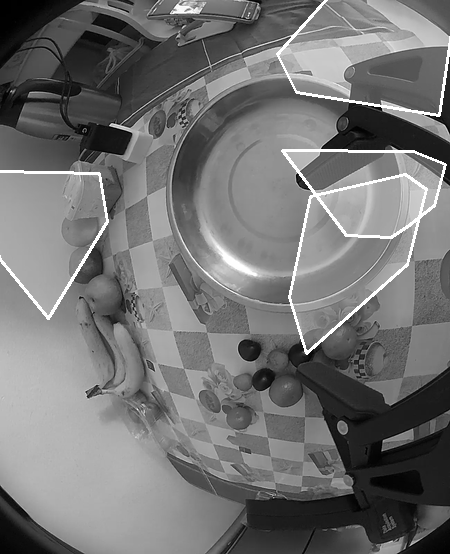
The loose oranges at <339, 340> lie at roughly 16.9 centimeters from the camera.
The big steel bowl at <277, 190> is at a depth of 19.5 centimeters.
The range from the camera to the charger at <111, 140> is 20.5 centimeters.
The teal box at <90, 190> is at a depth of 23.9 centimeters.
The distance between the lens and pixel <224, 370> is 27.4 centimeters.
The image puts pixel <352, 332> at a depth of 17.0 centimeters.
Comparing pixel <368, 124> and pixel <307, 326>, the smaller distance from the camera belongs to pixel <368, 124>.
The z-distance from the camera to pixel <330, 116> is 14.8 centimeters.
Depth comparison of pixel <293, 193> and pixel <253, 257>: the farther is pixel <253, 257>.
